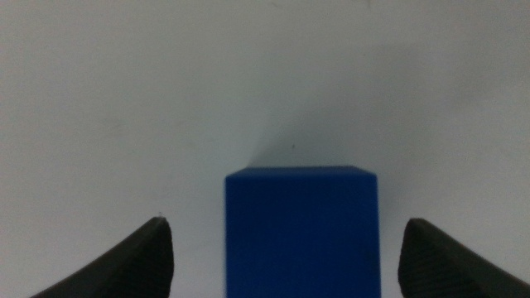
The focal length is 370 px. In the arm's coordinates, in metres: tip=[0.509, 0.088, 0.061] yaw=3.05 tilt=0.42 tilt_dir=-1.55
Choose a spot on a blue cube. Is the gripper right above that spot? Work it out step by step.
Blue cube: at (302, 220)
Where the gripper would land: (282, 249)
Error right in the image ≈ 0.007 m
Error up in the image ≈ 0.010 m
Image right, in the arm's axes = (cos(yaw), sin(yaw)) = (cos(3.05), sin(3.05)) = (-0.996, 0.091)
Image up, in the arm's axes = (-sin(yaw), cos(yaw)) = (-0.091, -0.996)
Move = error right · image right + error up · image up = 0.007 · (-0.996, 0.091) + 0.010 · (-0.091, -0.996) = (-0.008, -0.009) m
Target = tip + move = (0.509, 0.088) + (-0.008, -0.009) = (0.501, 0.079) m
Length of the move = √((-0.008)² + (-0.009)²) = 0.012 m
Lined up (within 0.02 m)? 0.012 < 0.02, so yes
